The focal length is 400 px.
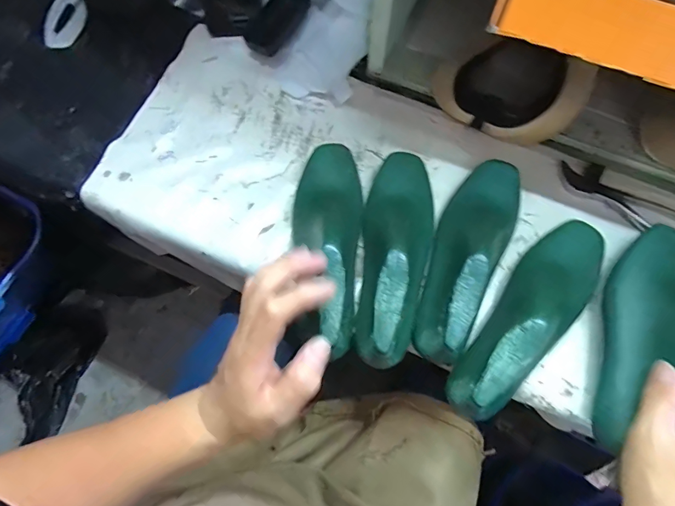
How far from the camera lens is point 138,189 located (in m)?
0.47

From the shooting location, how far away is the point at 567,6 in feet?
1.05

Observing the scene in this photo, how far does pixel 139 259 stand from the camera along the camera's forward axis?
1.03 metres

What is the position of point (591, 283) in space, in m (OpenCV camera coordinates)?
(0.263, 0.031, 0.419)

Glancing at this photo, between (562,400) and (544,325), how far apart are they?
0.11m

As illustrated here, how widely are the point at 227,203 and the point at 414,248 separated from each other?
221mm

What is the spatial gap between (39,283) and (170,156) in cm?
66.5

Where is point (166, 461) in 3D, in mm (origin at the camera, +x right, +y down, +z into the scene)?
(-139, 170, 325)

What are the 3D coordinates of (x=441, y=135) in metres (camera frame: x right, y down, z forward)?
(0.128, -0.145, 0.495)

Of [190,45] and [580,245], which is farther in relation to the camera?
[190,45]

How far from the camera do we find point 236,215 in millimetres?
462

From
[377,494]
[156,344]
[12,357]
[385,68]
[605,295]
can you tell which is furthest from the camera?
[156,344]

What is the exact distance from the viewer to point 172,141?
0.50 m

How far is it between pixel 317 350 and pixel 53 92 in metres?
0.55

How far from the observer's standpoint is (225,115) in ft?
1.66

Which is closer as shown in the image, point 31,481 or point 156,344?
point 31,481

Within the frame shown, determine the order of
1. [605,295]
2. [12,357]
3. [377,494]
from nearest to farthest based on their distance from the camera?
[605,295]
[377,494]
[12,357]

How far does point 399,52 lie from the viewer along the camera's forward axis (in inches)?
20.63

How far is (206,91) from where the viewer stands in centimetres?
51.3

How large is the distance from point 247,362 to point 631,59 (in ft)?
1.27

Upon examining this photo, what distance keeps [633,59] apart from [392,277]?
263 mm

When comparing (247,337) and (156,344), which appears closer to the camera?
(247,337)

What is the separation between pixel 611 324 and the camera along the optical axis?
1.310 feet
